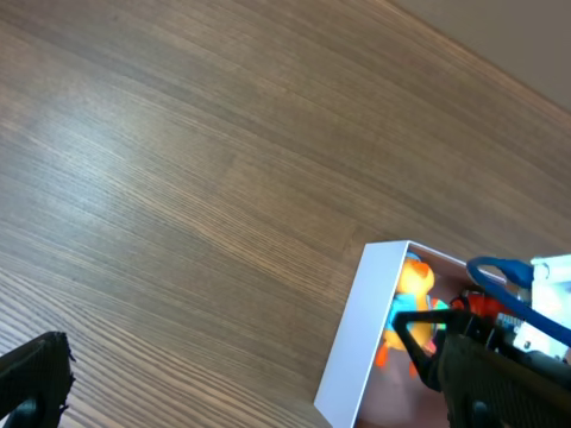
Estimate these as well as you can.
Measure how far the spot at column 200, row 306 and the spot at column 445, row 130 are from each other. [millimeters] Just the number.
371
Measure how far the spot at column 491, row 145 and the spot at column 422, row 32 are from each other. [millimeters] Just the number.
172
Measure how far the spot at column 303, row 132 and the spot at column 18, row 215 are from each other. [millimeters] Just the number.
322
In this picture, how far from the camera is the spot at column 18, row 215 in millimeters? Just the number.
375
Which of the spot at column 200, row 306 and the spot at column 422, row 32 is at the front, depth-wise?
spot at column 200, row 306
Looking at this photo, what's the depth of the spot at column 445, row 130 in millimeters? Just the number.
505
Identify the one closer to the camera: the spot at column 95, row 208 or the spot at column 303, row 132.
spot at column 95, row 208
